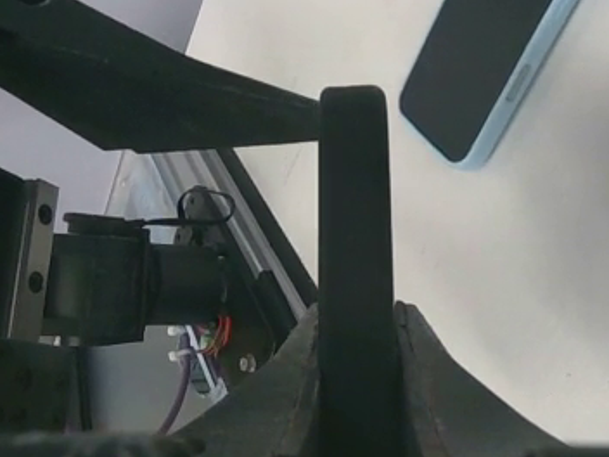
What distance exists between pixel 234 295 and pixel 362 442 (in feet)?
1.390

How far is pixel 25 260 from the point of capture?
19.5 cm

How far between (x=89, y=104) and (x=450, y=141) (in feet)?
0.657

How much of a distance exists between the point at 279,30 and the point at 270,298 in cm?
20.5

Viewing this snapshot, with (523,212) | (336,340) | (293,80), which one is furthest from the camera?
(293,80)

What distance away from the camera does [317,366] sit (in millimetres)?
106

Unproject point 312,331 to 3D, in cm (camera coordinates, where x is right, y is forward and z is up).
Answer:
(0.2, 12.1, -1.8)

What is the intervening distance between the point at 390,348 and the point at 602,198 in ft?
0.669

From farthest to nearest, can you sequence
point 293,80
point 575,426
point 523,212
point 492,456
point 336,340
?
point 293,80 > point 523,212 > point 575,426 > point 336,340 > point 492,456

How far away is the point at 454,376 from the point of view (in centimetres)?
9.7

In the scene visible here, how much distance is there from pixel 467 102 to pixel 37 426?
237 millimetres

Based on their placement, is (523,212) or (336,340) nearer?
(336,340)

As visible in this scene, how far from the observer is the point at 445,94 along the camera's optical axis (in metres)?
0.340

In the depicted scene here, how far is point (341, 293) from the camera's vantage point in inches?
4.16

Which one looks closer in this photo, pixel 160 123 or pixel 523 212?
pixel 160 123

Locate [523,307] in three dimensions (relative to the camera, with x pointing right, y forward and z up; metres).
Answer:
(0.101, 0.301, -0.036)

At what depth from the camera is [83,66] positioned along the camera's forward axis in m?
0.162

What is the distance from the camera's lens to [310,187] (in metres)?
0.465

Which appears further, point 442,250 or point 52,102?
point 442,250

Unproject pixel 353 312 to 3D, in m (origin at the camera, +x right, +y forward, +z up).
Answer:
(0.008, 0.104, -0.013)

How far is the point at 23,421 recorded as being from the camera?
0.577ft

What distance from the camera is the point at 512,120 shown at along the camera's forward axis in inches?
12.43
